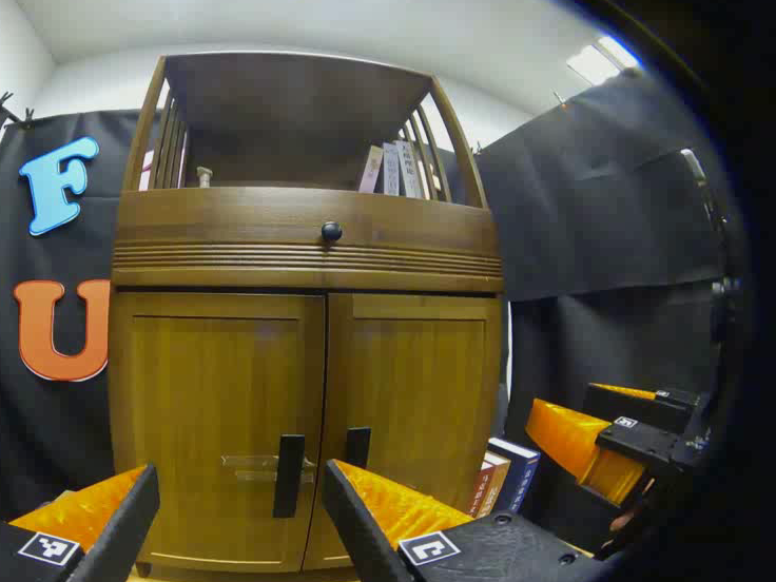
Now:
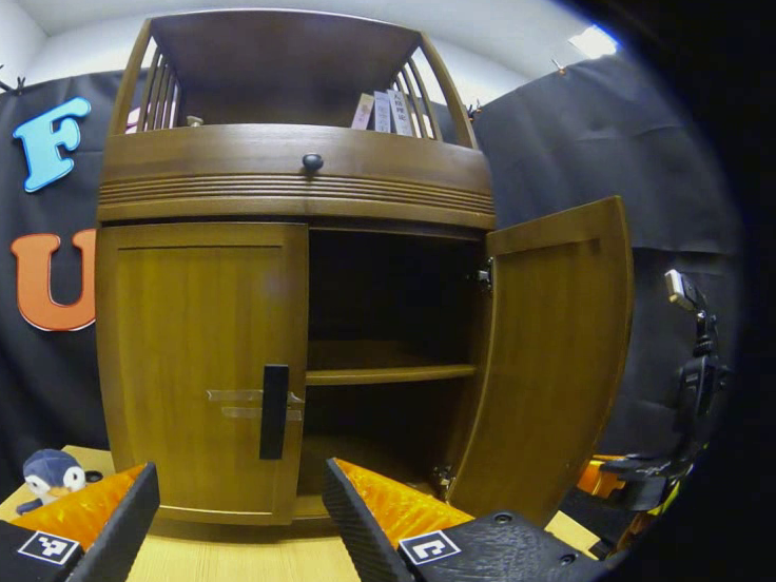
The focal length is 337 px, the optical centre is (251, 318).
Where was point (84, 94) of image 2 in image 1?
[93, 134]
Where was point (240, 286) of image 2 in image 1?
[257, 356]
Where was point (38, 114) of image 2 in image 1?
[45, 151]
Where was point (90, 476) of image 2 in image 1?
hidden
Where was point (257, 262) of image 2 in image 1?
[274, 334]
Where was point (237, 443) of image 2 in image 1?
[250, 503]
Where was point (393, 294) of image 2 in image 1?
hidden
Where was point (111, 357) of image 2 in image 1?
[124, 421]
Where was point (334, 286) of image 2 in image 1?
hidden
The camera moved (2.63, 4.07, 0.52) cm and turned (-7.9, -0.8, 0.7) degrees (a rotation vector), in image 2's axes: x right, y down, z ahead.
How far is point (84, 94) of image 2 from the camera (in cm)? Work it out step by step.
In image 1: (93, 134)
Lens distortion: too large to triangulate
Depth by eye: about 76.3 cm
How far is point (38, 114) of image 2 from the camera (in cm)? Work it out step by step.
In image 1: (45, 151)
Lens distortion: too large to triangulate
Depth by eye: about 72.3 cm
